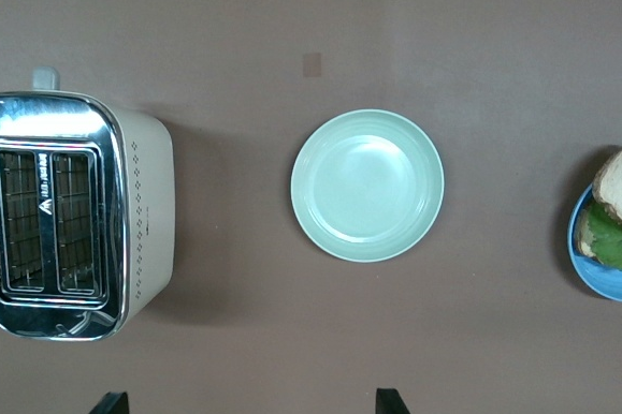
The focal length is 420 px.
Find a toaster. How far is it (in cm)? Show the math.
Location: (71, 171)
Edge pixels: (67, 92), (79, 339)
Apparent size = √((79 - 67)² + (339 - 92)²) = 247 px
Real size ≈ 24.2 cm
Depth = focal length · real size / apparent size = 420 · 24.2 / 247 = 41.1 cm
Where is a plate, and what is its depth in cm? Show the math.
Location: (367, 183)
Edge pixels: (291, 186), (443, 186)
Apparent size = 443 - 291 = 152 px
Real size ≈ 19.8 cm
Depth = focal length · real size / apparent size = 420 · 19.8 / 152 = 54.7 cm
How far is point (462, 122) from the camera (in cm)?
54.7
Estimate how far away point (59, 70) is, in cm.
55.2
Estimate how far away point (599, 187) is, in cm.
51.3
